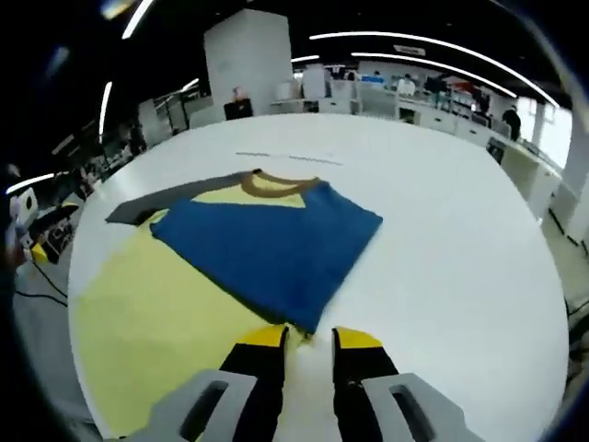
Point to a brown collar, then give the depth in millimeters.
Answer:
[271,185], 292 millimeters

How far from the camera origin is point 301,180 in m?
0.305

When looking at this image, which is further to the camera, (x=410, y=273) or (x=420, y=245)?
(x=420, y=245)

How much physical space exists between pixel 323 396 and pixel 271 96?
129.99 inches

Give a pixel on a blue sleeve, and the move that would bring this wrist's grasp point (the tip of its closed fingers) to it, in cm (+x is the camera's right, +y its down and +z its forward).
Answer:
(267, 244), offset (-5.0, -4.8, 6.7)

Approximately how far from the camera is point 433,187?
265 mm

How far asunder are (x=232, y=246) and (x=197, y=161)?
0.440 meters

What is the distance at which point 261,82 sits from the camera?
2196 millimetres

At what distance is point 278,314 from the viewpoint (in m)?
0.138

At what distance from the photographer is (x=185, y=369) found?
0.108m

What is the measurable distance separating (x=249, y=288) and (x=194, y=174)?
38.4 cm

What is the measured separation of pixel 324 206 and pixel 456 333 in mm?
198

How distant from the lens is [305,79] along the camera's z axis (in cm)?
181.3

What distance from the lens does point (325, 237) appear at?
195 millimetres

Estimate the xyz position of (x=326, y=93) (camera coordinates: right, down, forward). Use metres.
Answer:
(0.247, -1.749, 1.894)

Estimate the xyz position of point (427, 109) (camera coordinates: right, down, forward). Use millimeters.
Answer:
(1286, -1360, 1434)

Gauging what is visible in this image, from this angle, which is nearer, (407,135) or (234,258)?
(234,258)

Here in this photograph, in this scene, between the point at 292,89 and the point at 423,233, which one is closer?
the point at 423,233

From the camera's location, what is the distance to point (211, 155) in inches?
19.75
